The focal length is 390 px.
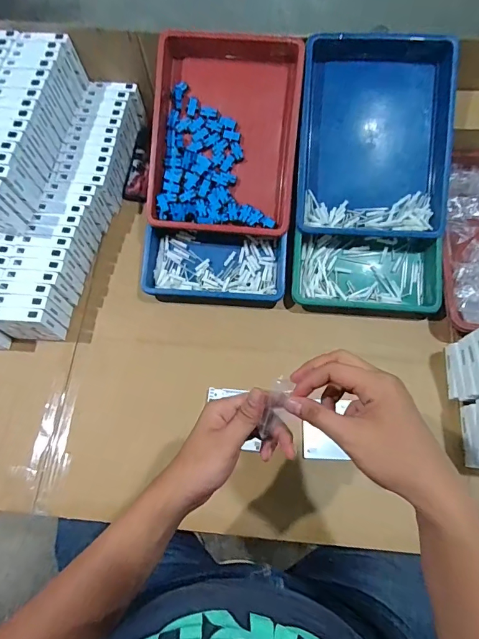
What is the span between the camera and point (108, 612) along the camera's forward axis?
351 mm

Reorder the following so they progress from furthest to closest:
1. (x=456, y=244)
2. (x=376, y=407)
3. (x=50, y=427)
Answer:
(x=456, y=244), (x=50, y=427), (x=376, y=407)

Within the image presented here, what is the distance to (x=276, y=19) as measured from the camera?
1.89 metres

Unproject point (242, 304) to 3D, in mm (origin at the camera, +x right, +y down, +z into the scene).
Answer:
(6, -26, 658)

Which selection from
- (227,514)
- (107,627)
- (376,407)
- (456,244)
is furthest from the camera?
(456,244)

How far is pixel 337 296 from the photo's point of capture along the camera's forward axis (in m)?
0.65

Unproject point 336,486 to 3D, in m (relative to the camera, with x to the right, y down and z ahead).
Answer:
(0.142, 0.244, 0.566)

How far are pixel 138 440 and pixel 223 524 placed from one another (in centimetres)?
18.6

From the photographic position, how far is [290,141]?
636 millimetres

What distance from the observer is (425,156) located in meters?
0.65

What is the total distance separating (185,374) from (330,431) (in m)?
0.36

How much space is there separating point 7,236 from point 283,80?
20.36 inches

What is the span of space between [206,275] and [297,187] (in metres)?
0.21

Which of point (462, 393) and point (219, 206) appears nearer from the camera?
point (462, 393)

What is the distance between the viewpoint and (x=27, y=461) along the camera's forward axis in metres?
0.60

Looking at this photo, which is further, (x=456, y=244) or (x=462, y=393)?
(x=456, y=244)

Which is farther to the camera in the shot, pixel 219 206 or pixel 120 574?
pixel 219 206

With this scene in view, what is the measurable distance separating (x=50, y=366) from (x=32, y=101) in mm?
421

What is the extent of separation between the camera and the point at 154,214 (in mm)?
653

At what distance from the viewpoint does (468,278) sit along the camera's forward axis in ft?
2.14

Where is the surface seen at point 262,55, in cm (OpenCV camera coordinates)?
(3.8, -42.7, 62.9)

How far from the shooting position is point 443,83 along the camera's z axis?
2.056ft

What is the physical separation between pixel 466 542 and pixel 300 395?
0.528 ft
